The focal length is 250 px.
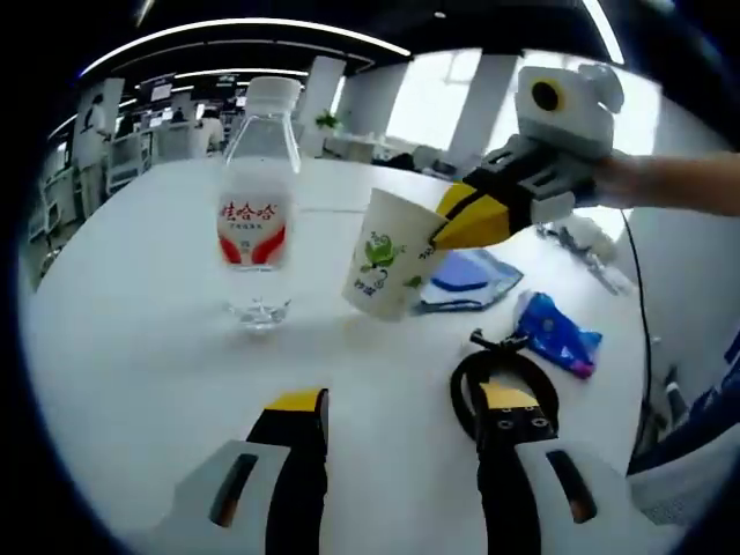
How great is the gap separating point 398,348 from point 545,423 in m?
0.142

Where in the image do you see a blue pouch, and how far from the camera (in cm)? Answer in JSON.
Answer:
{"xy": [557, 335], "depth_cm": 26.0}

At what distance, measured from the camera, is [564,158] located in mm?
125

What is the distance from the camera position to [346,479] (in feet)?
0.344

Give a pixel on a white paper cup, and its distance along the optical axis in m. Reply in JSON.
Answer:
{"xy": [387, 257], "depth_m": 0.156}

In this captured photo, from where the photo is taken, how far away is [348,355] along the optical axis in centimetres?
18.2

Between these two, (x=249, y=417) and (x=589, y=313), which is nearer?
(x=249, y=417)

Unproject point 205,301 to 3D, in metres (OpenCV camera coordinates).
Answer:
(-0.171, 0.014, 0.173)

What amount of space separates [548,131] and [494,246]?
0.398 m

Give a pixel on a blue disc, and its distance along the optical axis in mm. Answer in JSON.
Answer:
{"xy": [468, 275], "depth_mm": 321}

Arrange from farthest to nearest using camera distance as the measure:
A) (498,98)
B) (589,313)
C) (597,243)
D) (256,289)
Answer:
1. (498,98)
2. (597,243)
3. (589,313)
4. (256,289)

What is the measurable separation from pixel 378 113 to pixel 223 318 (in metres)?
5.172

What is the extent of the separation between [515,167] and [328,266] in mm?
214

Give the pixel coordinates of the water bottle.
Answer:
(257, 220)

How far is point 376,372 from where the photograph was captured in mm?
176

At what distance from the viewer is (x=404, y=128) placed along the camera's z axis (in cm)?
360.0

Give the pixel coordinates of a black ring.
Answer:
(503, 376)

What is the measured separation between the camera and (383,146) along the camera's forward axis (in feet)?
9.673

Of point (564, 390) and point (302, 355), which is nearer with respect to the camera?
point (302, 355)

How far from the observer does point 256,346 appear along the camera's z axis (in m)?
0.160

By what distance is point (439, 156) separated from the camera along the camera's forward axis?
8.643ft

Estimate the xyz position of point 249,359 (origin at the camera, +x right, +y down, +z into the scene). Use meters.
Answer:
(-0.105, 0.053, 0.149)
